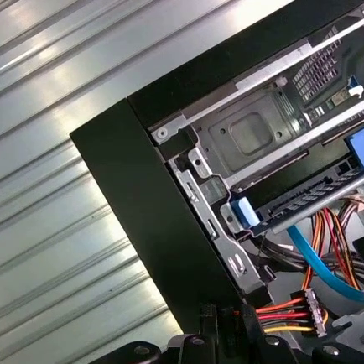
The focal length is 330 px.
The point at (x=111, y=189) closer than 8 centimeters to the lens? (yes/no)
No
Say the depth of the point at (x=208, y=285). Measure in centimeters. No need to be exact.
It's roughly 17 centimeters from the lens.
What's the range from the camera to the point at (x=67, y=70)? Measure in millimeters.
Close to 354 millimeters.
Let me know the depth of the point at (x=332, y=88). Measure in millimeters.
It's roughly 244 millimeters from the lens.
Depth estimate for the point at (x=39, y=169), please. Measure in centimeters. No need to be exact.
The depth is 36 centimeters.
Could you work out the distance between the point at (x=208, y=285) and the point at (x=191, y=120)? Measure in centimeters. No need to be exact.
It comes to 9 centimeters.
